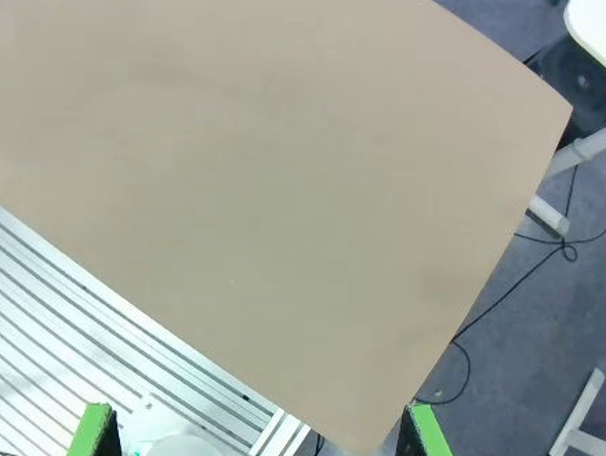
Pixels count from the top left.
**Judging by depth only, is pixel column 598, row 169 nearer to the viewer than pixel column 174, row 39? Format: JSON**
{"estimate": false}

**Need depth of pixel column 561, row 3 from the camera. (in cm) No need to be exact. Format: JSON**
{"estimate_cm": 173}

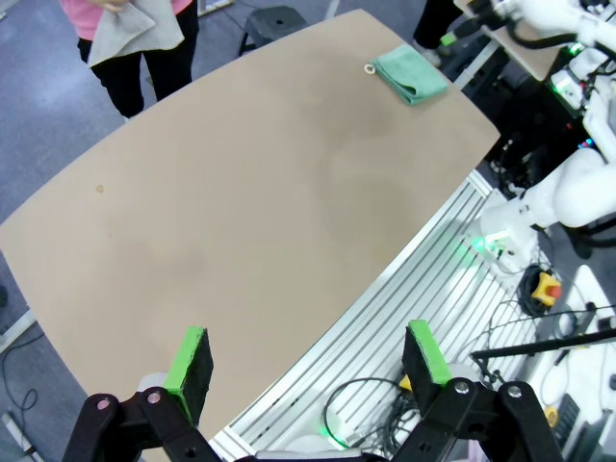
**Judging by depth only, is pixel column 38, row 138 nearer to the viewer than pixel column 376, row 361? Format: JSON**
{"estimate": false}

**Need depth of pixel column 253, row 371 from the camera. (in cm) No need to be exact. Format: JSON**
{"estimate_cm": 57}

